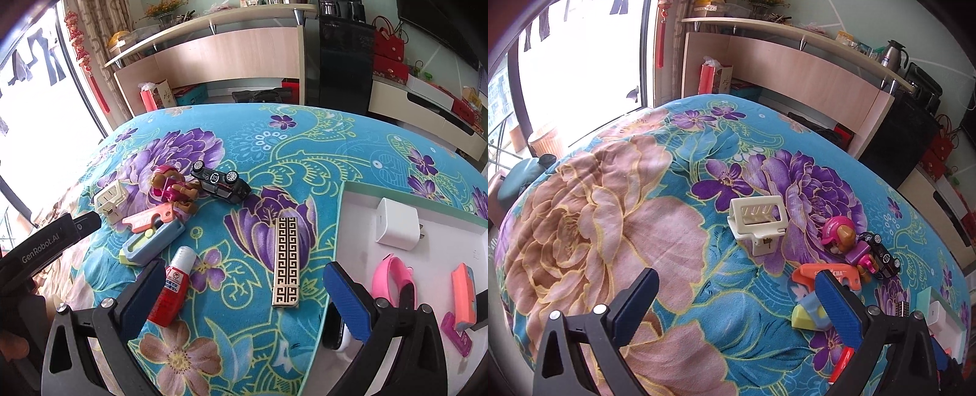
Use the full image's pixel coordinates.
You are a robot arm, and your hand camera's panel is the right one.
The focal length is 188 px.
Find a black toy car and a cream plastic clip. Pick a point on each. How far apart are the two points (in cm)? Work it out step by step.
Black toy car: at (883, 256), depth ~ 16.2 cm
Cream plastic clip: at (758, 223), depth ~ 16.3 cm
Gap in the image plane ~ 15.5 cm
Depth gap = 16.3 - 16.2 = 0.1 cm
Straight-line distance = sqrt(gap in the image plane**2 + depth gap**2) = sqrt(15.5**2 + 0.1**2) = 15.5 cm
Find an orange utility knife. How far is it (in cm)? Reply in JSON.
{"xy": [807, 273], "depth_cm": 14.6}
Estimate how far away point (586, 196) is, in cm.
15.6
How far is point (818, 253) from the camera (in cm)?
18.4
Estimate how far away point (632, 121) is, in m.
0.25
